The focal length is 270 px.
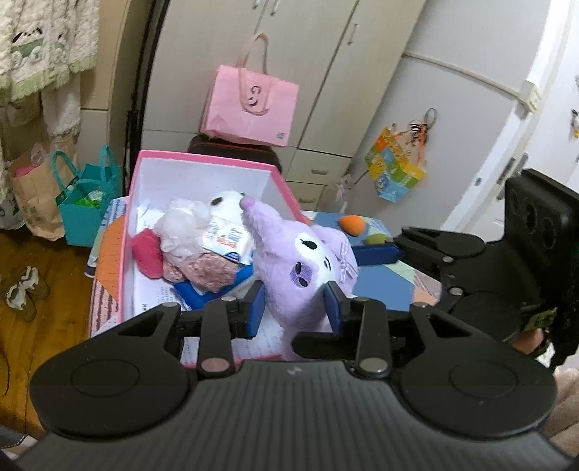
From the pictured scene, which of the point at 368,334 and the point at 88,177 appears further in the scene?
the point at 88,177

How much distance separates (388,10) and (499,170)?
82.9 centimetres

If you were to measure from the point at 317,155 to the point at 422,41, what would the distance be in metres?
0.81

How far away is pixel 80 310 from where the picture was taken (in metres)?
0.75

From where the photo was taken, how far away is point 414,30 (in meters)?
0.99

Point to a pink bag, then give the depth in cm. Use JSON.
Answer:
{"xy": [249, 105], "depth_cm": 89.6}

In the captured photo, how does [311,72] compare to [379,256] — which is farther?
[311,72]

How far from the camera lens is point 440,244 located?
0.623ft

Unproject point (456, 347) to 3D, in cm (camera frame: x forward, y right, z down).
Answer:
(5.9, 4.6, 3.5)

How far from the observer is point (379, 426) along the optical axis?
0.04 m

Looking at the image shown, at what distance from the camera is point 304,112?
3.664ft

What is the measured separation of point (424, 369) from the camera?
54 mm

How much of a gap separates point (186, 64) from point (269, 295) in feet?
3.15

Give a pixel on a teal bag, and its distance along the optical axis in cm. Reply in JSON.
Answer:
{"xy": [87, 209], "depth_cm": 68.6}

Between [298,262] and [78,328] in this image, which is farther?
[78,328]

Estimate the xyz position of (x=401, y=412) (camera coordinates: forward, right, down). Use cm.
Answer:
(4.1, 2.2, 3.8)

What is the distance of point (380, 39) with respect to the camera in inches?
37.95

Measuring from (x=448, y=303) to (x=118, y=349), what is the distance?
15.3 centimetres

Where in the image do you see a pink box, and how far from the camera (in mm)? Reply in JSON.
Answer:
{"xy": [206, 158], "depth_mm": 361}

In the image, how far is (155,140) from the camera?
946mm

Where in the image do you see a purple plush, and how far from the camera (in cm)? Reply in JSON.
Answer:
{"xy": [307, 261], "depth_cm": 16.1}
